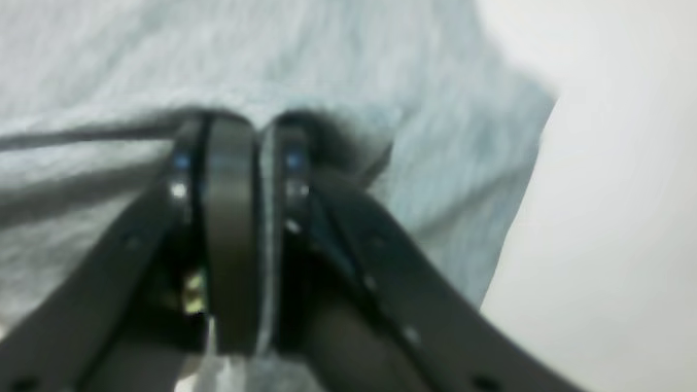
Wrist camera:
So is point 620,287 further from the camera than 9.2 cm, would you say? Yes
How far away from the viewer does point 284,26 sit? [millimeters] That's 210 mm.
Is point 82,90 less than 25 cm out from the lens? Yes
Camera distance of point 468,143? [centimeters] 20.6 cm from the camera.
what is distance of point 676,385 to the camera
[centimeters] Close to 21.8 cm.
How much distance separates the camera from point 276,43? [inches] Close to 8.2 in.
